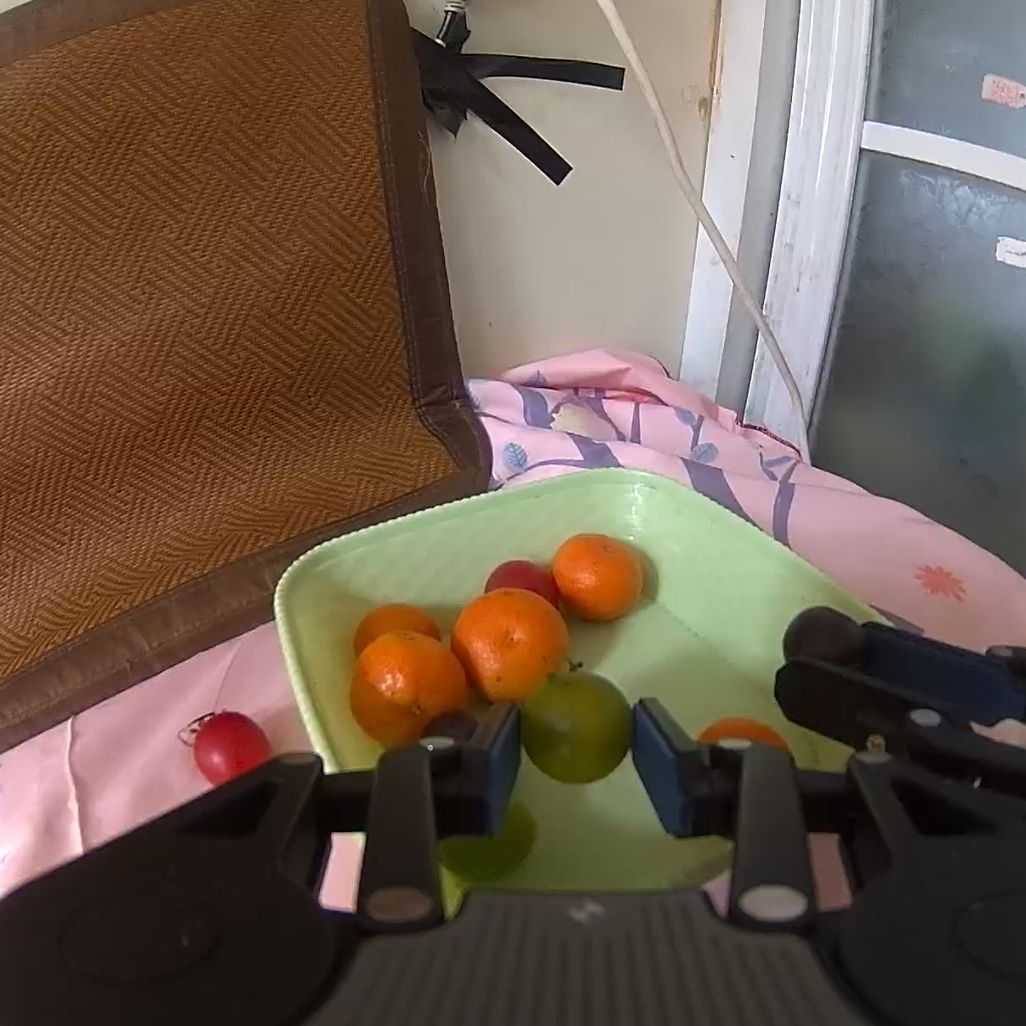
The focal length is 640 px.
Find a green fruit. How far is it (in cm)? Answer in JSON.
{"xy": [577, 717], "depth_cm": 13.7}
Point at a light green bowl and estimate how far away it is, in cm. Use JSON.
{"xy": [699, 644], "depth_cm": 25.5}
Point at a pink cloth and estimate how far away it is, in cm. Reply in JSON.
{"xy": [99, 755], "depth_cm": 18.1}
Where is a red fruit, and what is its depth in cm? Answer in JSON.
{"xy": [231, 744], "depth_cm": 17.9}
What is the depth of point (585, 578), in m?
0.246
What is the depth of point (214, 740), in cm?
17.7
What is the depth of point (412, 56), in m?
0.244
